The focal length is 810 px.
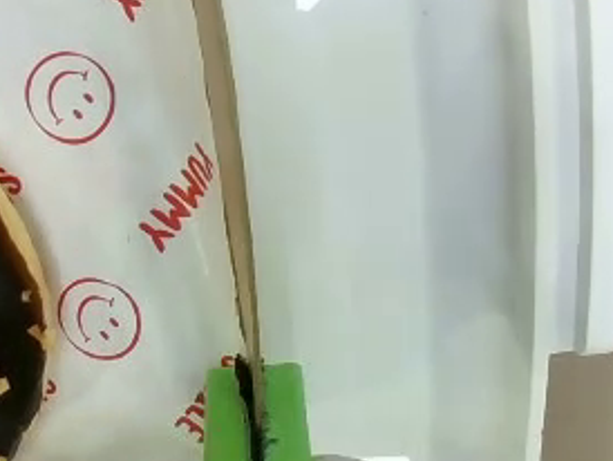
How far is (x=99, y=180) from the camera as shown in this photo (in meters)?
0.153

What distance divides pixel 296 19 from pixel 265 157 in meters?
0.027

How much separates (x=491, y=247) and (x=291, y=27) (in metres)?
0.060

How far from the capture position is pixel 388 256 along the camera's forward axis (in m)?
0.163

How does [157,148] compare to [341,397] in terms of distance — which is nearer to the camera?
[157,148]

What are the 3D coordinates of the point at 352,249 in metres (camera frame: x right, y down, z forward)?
(0.009, 0.004, 0.162)

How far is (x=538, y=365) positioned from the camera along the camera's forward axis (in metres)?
0.160

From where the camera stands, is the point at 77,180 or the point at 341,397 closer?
the point at 77,180

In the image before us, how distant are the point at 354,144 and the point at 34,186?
0.206ft

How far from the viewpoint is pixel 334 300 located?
16.6cm

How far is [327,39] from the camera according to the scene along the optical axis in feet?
0.481

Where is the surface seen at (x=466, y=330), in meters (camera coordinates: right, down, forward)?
(0.034, 0.021, 0.171)

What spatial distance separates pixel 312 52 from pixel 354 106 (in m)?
0.013

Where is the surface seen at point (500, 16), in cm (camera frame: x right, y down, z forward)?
(3.7, -3.9, 14.4)

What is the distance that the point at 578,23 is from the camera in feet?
0.423

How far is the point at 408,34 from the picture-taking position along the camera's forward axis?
14.7 cm

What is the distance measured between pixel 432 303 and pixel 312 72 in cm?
5.4

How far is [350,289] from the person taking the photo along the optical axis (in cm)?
16.6

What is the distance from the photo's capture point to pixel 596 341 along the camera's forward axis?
149 millimetres
